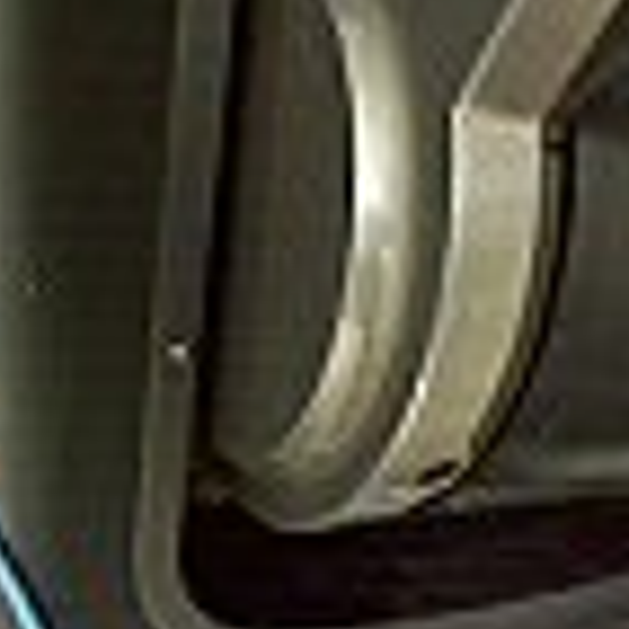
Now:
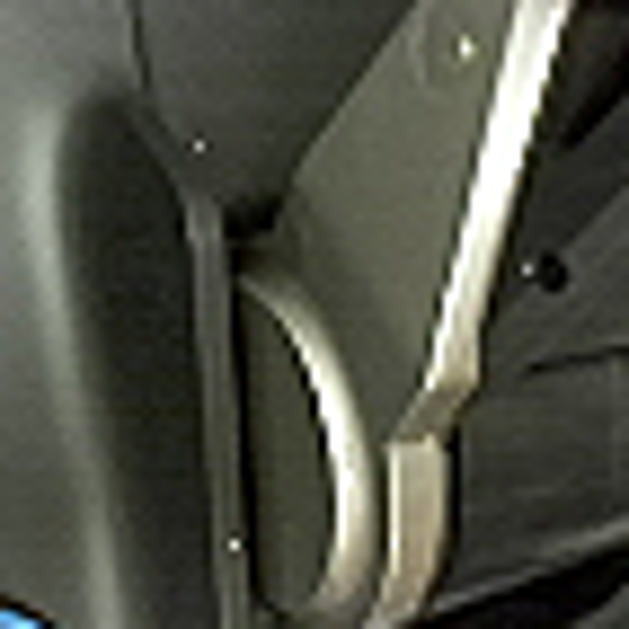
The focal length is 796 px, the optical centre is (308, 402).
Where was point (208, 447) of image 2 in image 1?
[161, 195]
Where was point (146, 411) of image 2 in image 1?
[83, 137]
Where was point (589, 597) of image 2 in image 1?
out of view
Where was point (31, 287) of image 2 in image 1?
out of view
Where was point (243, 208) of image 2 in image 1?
out of view
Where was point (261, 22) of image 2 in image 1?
out of view
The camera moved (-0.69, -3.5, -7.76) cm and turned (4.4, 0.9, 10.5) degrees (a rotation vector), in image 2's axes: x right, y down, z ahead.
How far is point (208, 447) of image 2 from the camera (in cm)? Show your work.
In image 1: (161, 195)
Lens distortion: small
With the camera's turn undone = (161, 195) rotated by (-4.4, -0.9, -10.5) degrees = (121, 289)
Shift in y = 289 - 447 = -158 px
Pixels from centre = 289 - 402 = -113 px
Depth = (focal length × move down - pixels from centre × move ahead) / shift = (796 × (-3.5) - (-113) × (-7.76)) / (-158) = (-2786 - 876.88) / (-158) = -3662.88 / (-158) = 23.2 cm
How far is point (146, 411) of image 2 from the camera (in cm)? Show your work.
In image 1: (83, 137)
Lens distortion: small
With the camera's turn undone = (83, 137) rotated by (-4.4, -0.9, -10.5) degrees = (36, 247)
Shift in y = 247 - 411 = -164 px
Pixels from centre = 247 - 402 = -155 px
Depth = (focal length × move down - pixels from centre × move ahead) / shift = (796 × (-3.5) - (-155) × (-7.76)) / (-164) = (-2786 - 1202.8) / (-164) = -3988.8 / (-164) = 24.3 cm
